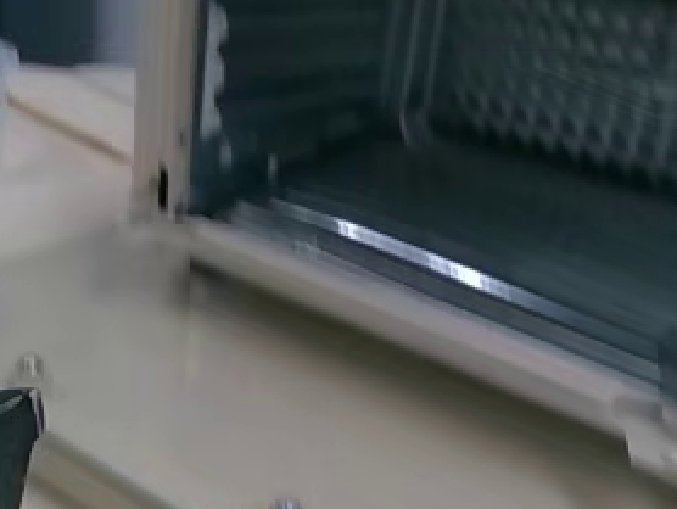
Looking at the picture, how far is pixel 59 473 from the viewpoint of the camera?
29.6cm

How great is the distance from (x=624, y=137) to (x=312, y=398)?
0.25 metres

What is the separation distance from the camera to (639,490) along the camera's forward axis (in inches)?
12.29

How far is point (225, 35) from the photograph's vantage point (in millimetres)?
415

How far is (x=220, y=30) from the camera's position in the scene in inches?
16.20

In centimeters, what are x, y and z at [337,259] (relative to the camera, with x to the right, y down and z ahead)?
(-0.1, 0.3, 39.9)

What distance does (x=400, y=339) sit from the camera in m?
0.36

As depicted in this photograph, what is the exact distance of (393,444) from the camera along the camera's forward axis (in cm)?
32.9

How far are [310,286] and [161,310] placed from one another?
3.15 inches

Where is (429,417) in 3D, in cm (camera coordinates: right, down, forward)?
(3.3, 6.0, 34.7)

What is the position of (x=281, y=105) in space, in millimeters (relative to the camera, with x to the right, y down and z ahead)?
(-27, -69, 462)

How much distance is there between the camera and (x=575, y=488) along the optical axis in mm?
310

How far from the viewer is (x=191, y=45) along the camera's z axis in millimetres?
403

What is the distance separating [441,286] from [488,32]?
21.7cm

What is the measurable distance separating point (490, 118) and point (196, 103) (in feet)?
0.68

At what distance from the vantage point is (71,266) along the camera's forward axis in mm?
450
